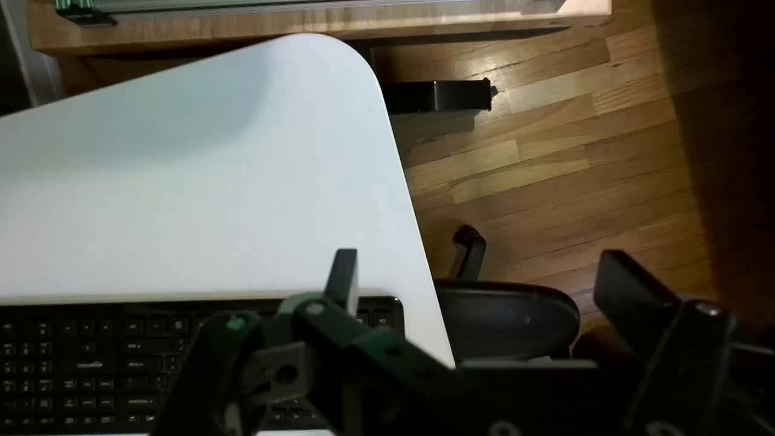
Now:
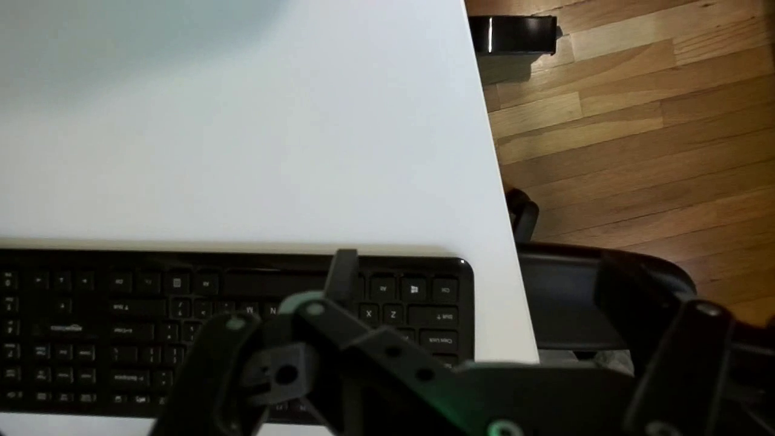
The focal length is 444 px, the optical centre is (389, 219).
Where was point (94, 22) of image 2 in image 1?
[113, 130]
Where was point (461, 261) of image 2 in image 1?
[395, 299]
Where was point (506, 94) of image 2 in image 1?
[454, 143]
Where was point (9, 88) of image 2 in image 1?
[45, 181]
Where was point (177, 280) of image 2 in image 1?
[178, 322]
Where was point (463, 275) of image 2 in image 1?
[396, 310]
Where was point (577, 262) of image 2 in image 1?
[485, 294]
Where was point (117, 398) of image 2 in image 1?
[131, 418]
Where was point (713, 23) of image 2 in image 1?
[623, 80]
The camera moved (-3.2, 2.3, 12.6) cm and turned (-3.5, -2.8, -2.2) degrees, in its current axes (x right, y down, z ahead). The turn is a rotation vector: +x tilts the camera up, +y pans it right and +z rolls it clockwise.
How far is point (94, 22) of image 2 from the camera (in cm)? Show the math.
Match in image 1: (113, 130)
Lens distortion: small
With the camera's turn undone = (113, 130) rotated by (3.5, 2.8, 2.2) degrees = (142, 94)
Disparity in y = 94 - 22 = 72 px
Pixels from centre = 94 - 219 = -125 px
Depth = (focal length * move down - pixels from centre * move ahead) / disparity = (444 * 2.3 - (-125) * 12.6) / 72 = (1021.2 - (-1575)) / 72 = 2596.2 / 72 = 36.1 cm
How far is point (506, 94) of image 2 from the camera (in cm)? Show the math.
Match in image 1: (454, 143)
Lens distortion: small
With the camera's turn undone = (454, 143) rotated by (3.5, 2.8, 2.2) degrees = (481, 117)
Disparity in x = 481 - 506 = -25 px
Pixels from centre = 481 - 389 = 92 px
Depth = (focal length * move right - pixels from centre * move ahead) / disparity = (444 * (-3.2) - 92 * 12.6) / (-25) = (-1420.8 - 1159.2) / (-25) = -2580 / (-25) = 103.2 cm
